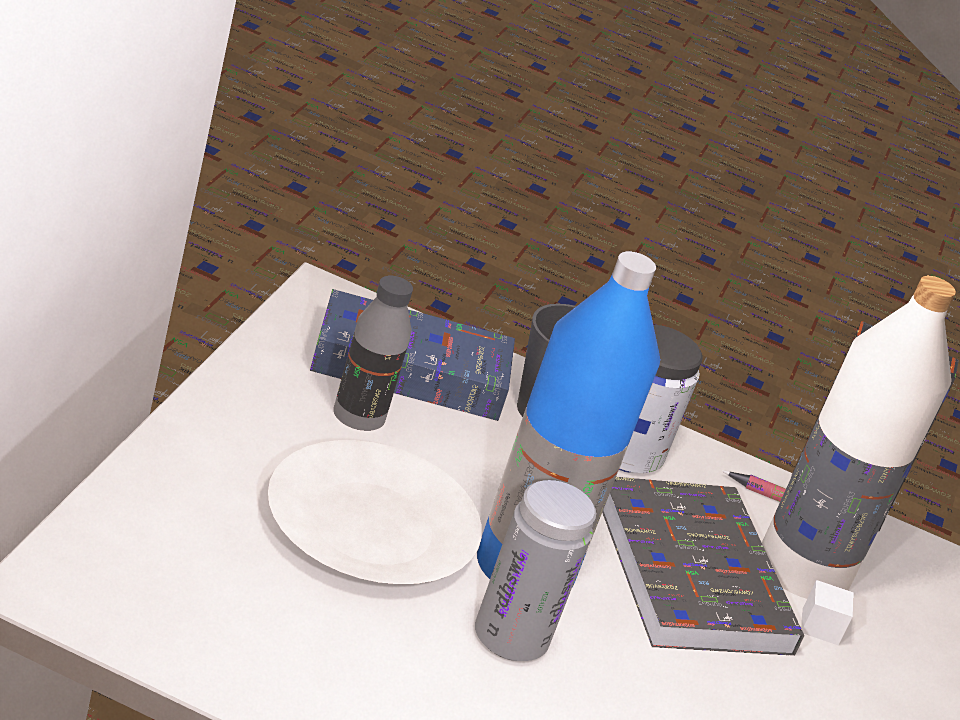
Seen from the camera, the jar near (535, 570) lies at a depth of 1.44 m.
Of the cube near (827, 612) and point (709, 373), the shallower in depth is the cube near (827, 612).
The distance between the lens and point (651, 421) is 1.71 m.
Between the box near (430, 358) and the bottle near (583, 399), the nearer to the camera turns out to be the bottle.
